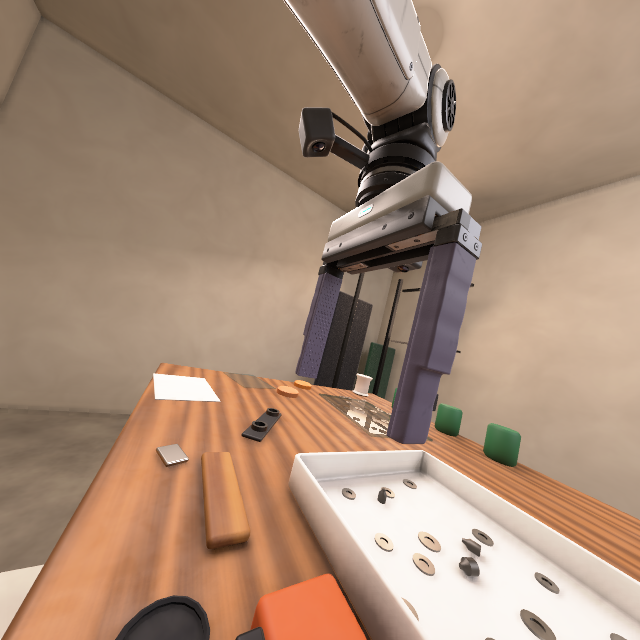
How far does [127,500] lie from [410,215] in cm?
45.0

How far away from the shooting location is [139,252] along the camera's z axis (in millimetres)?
1944

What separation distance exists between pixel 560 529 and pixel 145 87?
346.4cm

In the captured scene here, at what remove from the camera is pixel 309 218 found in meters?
2.73

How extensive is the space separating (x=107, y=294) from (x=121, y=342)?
0.41 meters

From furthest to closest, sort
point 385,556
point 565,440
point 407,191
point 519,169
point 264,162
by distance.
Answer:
1. point 264,162
2. point 519,169
3. point 565,440
4. point 385,556
5. point 407,191

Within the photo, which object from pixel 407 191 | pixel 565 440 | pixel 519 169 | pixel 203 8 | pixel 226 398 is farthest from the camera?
pixel 519 169

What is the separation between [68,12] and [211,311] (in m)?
2.25

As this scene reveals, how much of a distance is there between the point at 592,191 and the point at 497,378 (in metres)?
1.69

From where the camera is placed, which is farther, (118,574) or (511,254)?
(511,254)

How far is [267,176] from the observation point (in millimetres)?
2458

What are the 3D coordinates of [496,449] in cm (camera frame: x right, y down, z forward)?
(64.3, 47.2, 81.8)

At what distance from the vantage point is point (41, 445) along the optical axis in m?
1.36

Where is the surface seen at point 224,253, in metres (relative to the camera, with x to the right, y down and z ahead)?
(-0.969, -0.675, 2.278)

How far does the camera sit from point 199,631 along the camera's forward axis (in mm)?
186

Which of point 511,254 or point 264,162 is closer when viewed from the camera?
point 511,254

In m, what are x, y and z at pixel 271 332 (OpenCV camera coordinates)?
(-0.552, 0.142, 2.557)

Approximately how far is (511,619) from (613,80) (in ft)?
7.63

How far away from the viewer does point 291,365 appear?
8.848ft

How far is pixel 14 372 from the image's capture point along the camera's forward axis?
162.4 cm

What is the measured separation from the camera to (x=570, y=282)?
177.9 cm

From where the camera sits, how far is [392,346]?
10.162 feet

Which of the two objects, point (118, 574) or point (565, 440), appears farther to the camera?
point (565, 440)
